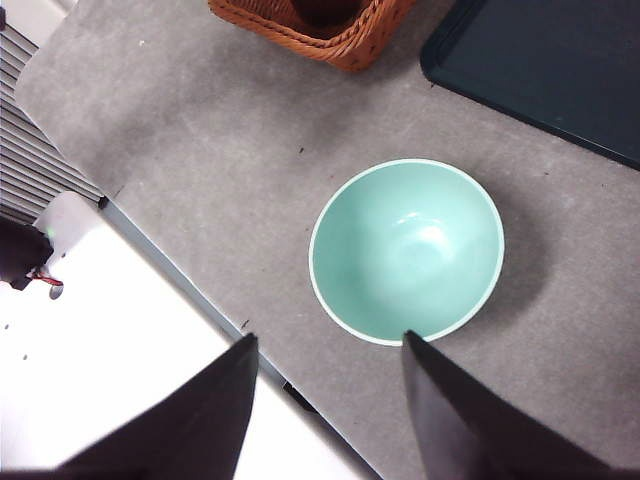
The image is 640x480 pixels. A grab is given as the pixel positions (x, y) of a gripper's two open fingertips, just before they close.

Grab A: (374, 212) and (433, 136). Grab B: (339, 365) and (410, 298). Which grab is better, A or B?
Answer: B

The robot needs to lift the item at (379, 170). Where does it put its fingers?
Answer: [[435, 238], [497, 193]]

